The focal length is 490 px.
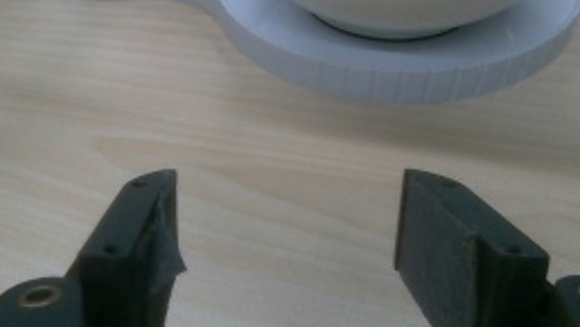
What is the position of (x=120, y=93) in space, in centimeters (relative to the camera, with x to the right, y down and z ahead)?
(-7.2, -3.0, 20.2)

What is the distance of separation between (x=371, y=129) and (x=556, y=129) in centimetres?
6.5

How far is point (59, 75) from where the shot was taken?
0.695 ft

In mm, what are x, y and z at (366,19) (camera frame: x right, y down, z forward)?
(27, -51, 178)

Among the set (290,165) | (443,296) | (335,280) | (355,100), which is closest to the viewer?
(443,296)

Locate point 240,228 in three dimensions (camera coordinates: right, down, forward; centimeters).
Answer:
(-1.6, 2.1, 15.7)

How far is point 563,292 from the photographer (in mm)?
70

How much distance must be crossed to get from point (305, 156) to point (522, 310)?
0.110 metres

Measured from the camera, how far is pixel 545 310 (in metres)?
0.073

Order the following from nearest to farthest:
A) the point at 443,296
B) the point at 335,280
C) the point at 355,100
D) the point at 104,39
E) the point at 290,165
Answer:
1. the point at 443,296
2. the point at 335,280
3. the point at 290,165
4. the point at 355,100
5. the point at 104,39

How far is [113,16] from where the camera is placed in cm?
24.2

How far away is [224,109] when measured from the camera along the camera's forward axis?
0.195 m

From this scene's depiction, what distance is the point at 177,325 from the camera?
0.136 metres

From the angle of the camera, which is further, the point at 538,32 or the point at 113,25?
the point at 113,25

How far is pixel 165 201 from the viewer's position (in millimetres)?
92

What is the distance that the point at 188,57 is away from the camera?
218mm

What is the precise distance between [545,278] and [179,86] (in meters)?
0.163

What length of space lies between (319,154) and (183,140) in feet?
0.168

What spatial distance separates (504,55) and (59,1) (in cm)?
21.9

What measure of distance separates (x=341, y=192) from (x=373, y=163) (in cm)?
1.8

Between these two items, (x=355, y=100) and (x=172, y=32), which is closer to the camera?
(x=355, y=100)

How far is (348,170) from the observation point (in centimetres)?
17.4

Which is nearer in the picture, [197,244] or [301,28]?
[197,244]
